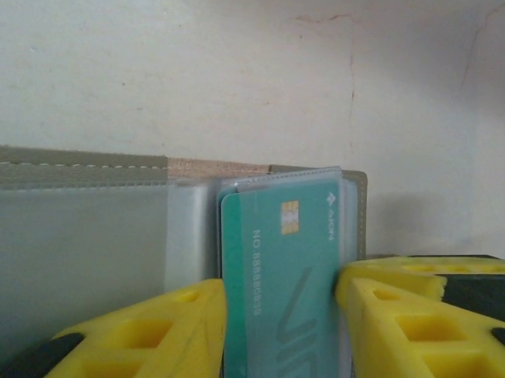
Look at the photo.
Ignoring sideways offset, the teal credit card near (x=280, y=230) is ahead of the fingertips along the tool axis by 2.8 cm.
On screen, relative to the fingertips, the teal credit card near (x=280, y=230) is higher.
